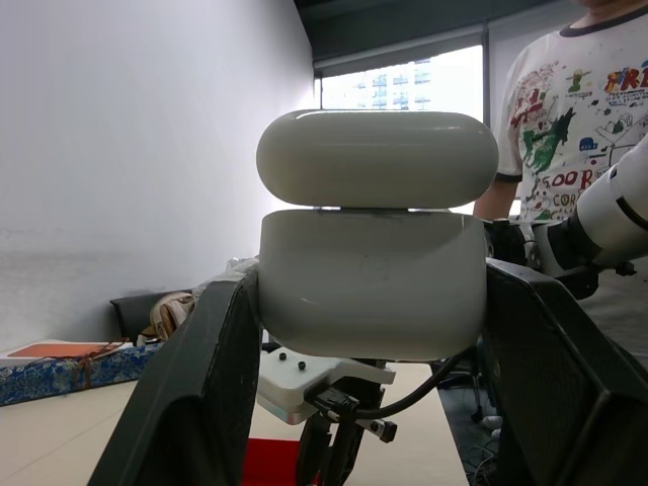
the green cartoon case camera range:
No green cartoon case in this image.
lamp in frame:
No.
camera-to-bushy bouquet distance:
No bushy bouquet in this image.
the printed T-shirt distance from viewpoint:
71.0 cm.
